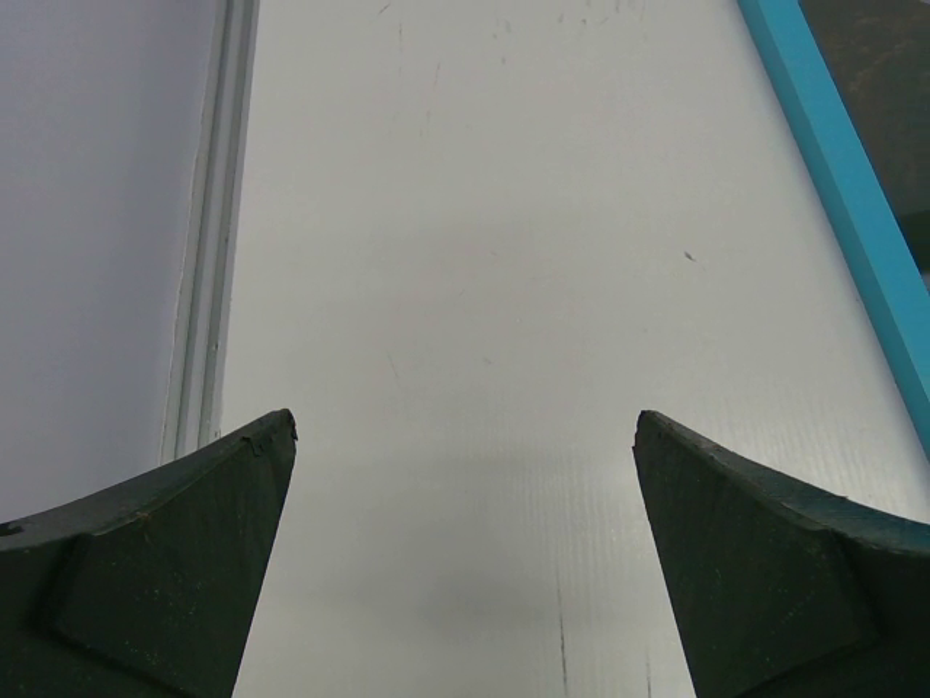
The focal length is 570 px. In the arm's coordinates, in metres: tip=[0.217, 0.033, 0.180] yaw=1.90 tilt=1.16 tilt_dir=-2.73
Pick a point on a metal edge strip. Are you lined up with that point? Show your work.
Metal edge strip: at (895, 298)
Spot straight below the gripper: (522, 477)
Gap right in the image ~ 0.190 m
Gap up in the image ~ 0.083 m
Image right, in the arm's axes = (cos(yaw), sin(yaw)) = (cos(1.90), sin(1.90)) = (-0.323, 0.946)
Image up, in the arm's axes = (-sin(yaw), cos(yaw)) = (-0.946, -0.323)
Move = gap right * image right + gap up * image up = 0.190 * (-0.323, 0.946) + 0.083 * (-0.946, -0.323) = (-0.140, 0.153) m
New position = tip + move = (0.217, 0.033) + (-0.140, 0.153) = (0.077, 0.186) m
Length of the move = sqrt((-0.140)**2 + 0.153**2) = 0.207 m
Lined up (within 0.02 m)? 0.207 >= 0.02, so no
